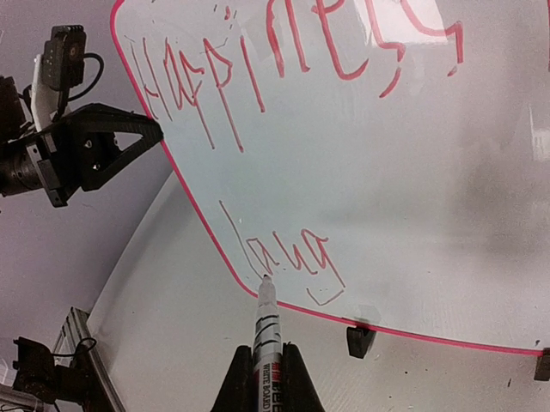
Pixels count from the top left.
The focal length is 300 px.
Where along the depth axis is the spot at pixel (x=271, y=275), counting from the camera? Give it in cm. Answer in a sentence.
It's about 25.3 centimetres away.

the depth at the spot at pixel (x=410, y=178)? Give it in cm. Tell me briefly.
Roughly 12.8 centimetres.

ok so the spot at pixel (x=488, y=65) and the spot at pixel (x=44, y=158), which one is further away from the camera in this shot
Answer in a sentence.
The spot at pixel (x=44, y=158) is further away.

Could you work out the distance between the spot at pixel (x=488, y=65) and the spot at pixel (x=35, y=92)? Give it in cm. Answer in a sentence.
It's about 29.3 centimetres.

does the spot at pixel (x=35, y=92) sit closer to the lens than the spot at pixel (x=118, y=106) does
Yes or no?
Yes

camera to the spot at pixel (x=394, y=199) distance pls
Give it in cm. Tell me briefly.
Maybe 14.0 centimetres.

